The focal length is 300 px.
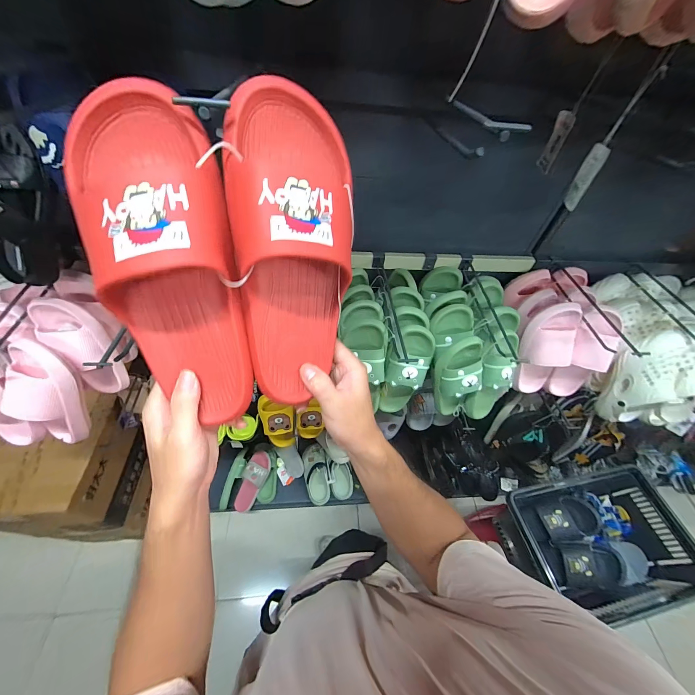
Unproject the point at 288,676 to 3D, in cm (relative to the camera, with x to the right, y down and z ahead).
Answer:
(-5.3, 29.6, 26.7)

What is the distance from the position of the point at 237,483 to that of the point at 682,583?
1.631m

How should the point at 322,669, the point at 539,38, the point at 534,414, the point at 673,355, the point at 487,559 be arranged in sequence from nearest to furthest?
the point at 322,669, the point at 487,559, the point at 539,38, the point at 673,355, the point at 534,414

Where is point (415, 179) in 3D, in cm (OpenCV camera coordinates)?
(18.9, -46.8, 82.4)

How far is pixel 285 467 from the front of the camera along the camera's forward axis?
1461 mm

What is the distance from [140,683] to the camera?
28.6 centimetres

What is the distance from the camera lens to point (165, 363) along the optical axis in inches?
10.46

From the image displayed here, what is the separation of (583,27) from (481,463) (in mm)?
1540

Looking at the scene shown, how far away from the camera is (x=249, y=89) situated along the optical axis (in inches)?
8.85

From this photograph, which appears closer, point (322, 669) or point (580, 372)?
point (322, 669)

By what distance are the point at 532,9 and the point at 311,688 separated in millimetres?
633

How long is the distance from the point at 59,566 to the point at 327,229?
1.929m

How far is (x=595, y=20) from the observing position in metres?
0.395

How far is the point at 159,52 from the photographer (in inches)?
20.56

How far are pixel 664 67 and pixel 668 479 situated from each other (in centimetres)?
237.9

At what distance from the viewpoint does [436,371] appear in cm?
70.0

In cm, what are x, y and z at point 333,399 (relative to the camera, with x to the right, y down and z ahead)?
(-1.4, 5.3, 29.8)

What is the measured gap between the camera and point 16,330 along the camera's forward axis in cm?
58.7

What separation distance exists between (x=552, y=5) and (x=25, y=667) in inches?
92.54

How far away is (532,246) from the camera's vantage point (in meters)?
0.818

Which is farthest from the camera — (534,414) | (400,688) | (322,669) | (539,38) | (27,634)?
(27,634)

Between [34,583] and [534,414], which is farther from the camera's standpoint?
[34,583]

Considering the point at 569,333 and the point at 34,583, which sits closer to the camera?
the point at 569,333
